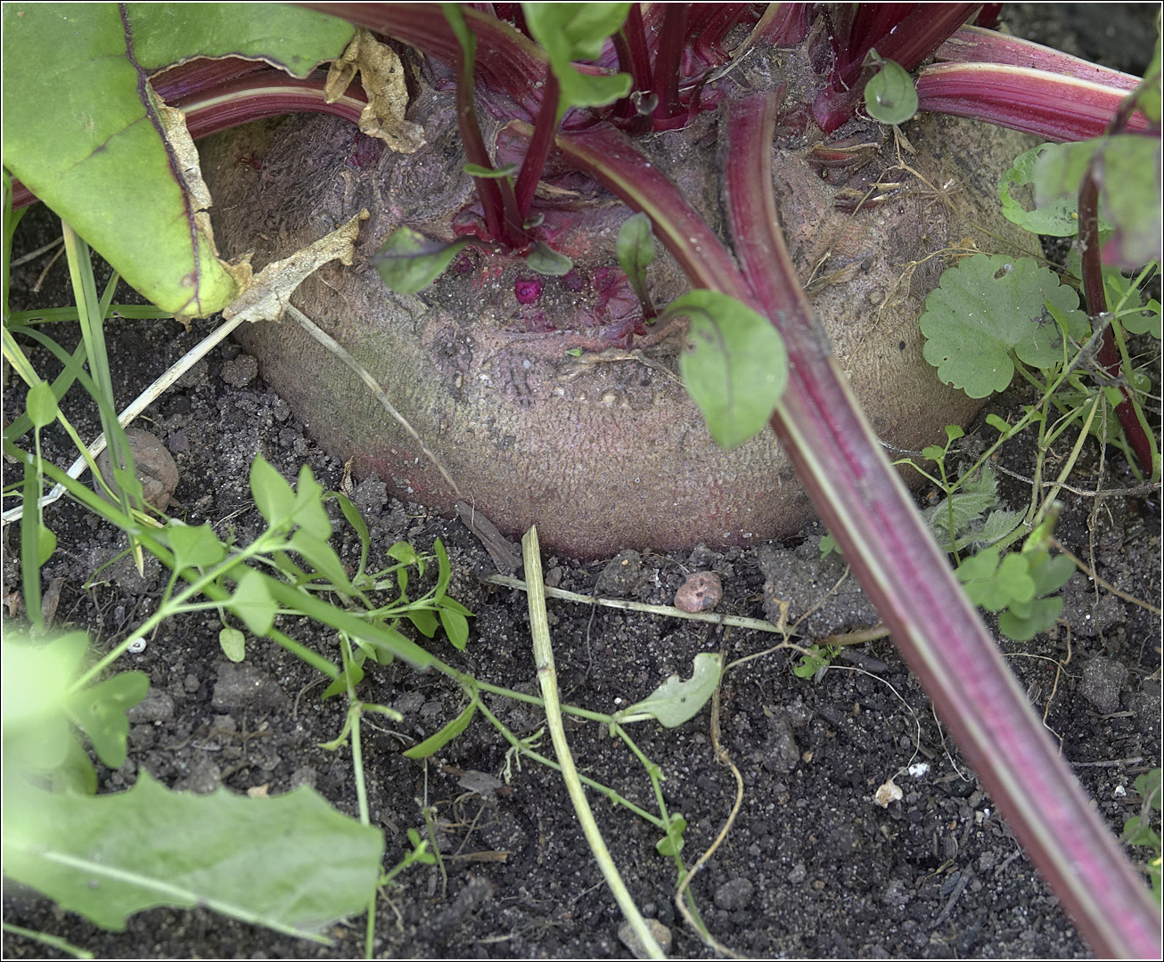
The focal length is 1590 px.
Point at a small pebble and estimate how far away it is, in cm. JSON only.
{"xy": [144, 468], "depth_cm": 28.9}
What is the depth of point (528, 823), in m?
0.264
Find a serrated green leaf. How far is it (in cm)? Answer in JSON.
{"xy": [995, 322], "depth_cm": 28.5}
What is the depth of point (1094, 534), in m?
0.298
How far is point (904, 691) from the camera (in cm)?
28.1
